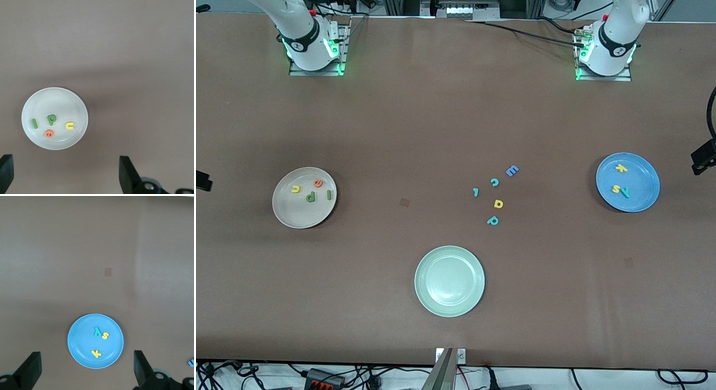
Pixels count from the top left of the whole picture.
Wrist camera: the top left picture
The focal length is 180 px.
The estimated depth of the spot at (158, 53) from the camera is 0.55 m.
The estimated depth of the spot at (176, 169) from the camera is 0.65 m.
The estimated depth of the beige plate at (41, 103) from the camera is 0.53 m.
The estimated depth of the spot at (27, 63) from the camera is 0.51 m.
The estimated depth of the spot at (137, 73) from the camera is 0.55 m.
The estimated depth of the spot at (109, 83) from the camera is 0.55 m.
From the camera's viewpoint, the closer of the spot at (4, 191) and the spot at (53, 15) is the spot at (4, 191).
